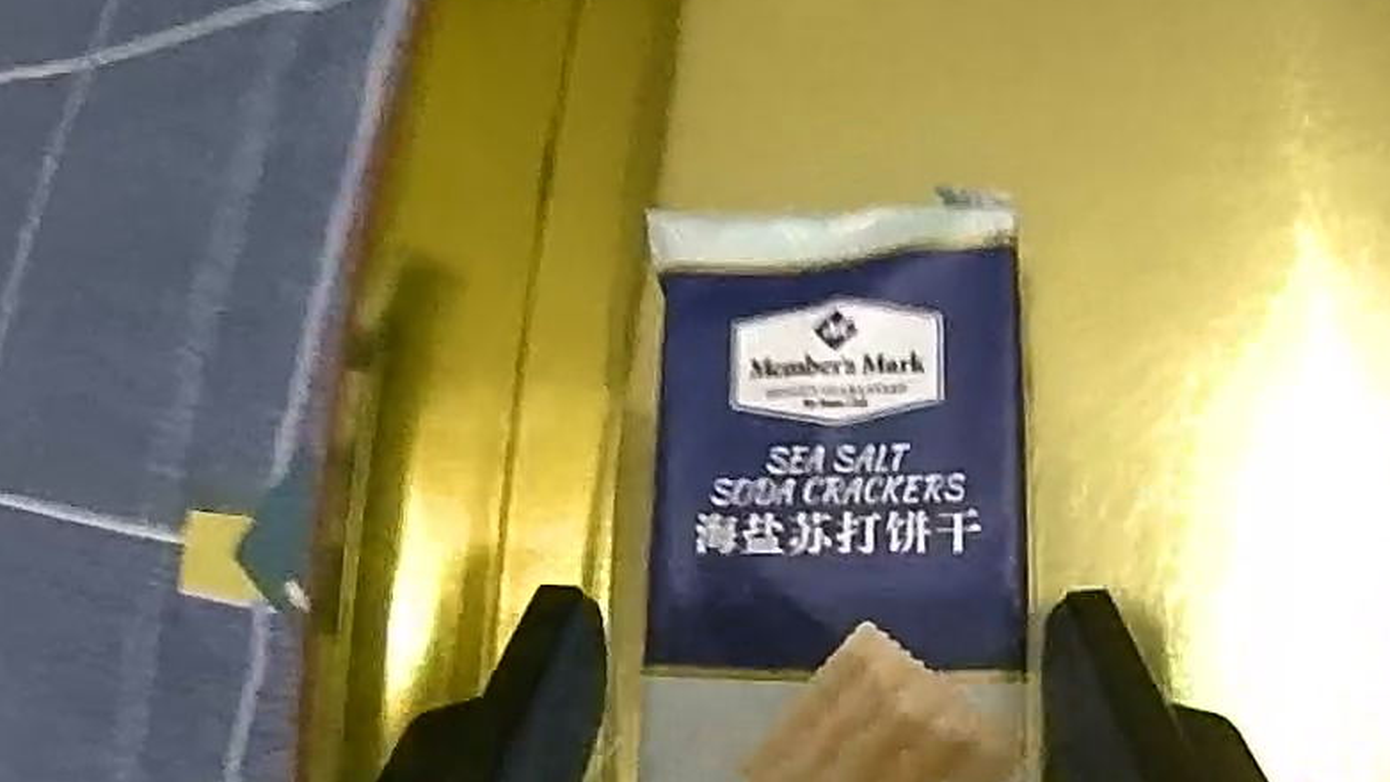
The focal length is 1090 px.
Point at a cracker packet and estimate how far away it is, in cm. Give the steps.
Position in the image: (834, 619)
Opposite edges: (646, 608), (1028, 608)
Size in the image = 1028 − 646 = 382 px
Real size ≈ 5.2 cm
Distance from the camera = focal length × real size / size in the image = 1090 × 5.2 / 382 = 14.8 cm
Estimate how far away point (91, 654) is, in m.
0.189
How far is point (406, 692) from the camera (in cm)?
13.9
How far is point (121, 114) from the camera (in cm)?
24.2
